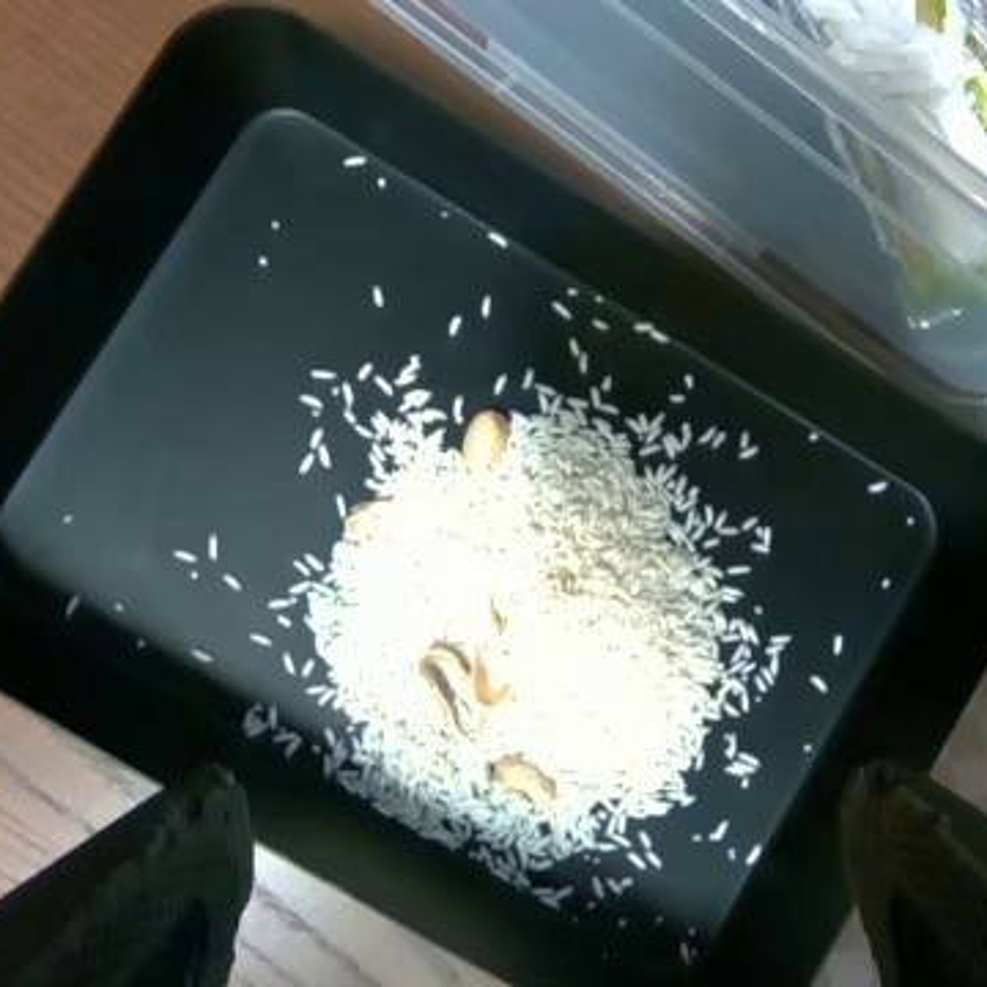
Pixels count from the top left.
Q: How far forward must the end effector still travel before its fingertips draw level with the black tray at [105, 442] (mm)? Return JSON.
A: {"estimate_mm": 170}
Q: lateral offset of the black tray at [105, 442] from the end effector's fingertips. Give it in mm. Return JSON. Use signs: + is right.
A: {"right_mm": -128}
